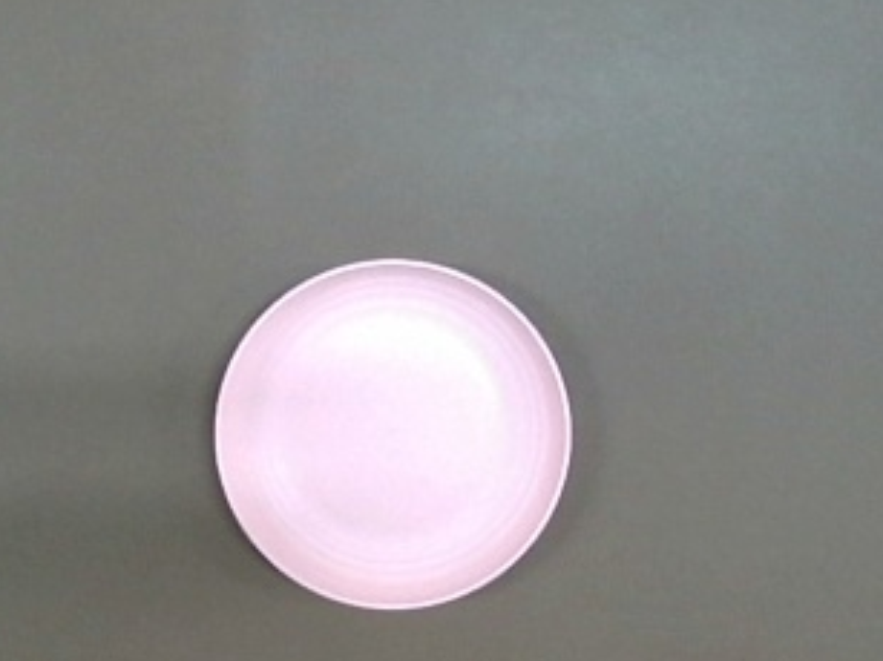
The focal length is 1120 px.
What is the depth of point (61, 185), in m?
0.626
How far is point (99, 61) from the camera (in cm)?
62.0
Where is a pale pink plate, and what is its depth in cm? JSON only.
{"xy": [389, 432], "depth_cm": 63.5}
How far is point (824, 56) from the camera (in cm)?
62.3
